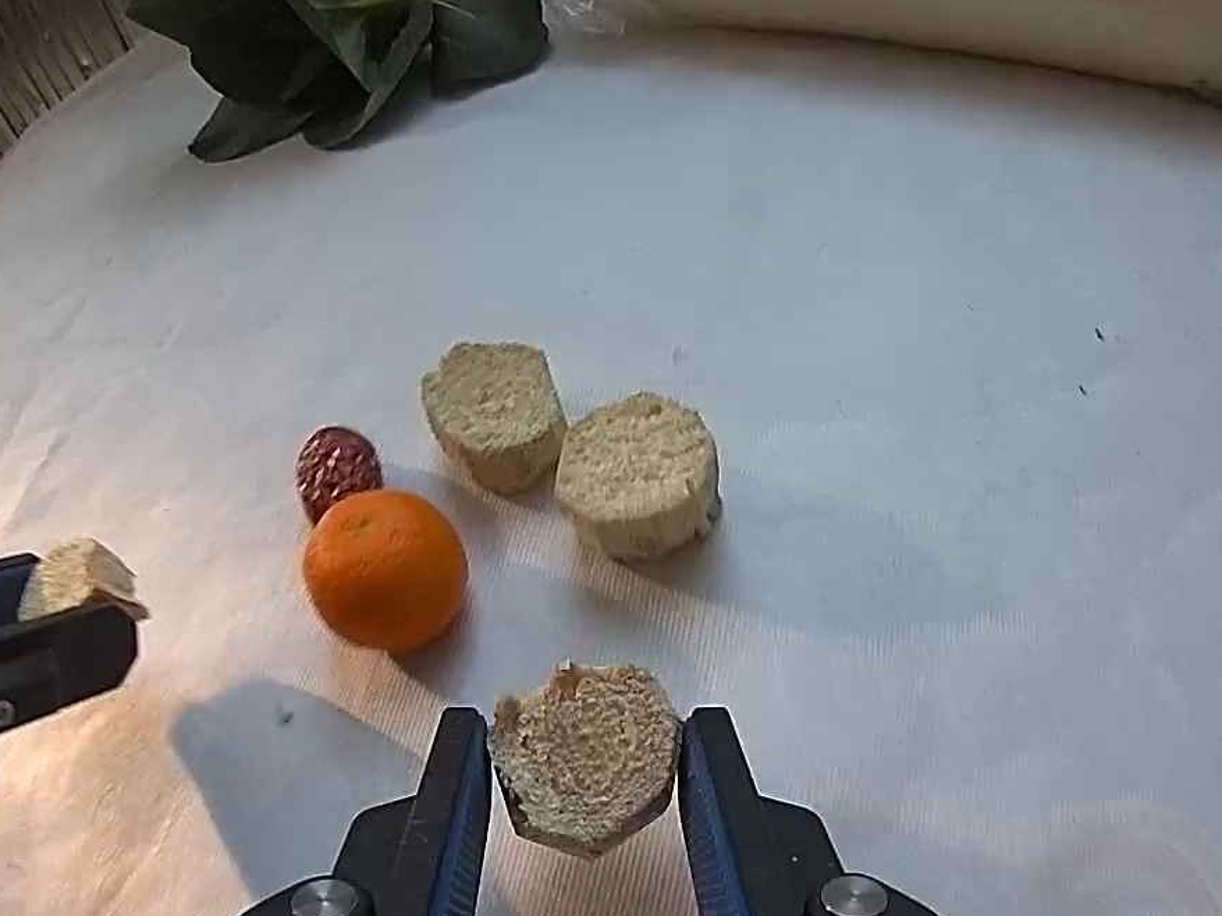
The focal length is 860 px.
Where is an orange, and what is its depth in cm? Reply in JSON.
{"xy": [387, 564], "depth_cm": 15.5}
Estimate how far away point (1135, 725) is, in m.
0.127
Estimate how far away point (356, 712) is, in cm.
16.5
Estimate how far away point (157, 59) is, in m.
0.424
